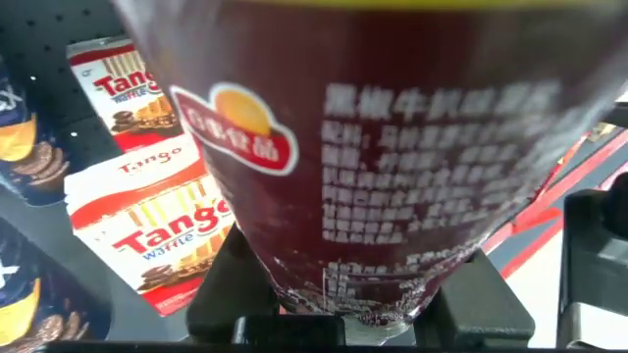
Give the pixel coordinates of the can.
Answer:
(393, 168)

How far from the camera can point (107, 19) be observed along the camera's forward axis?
0.268m
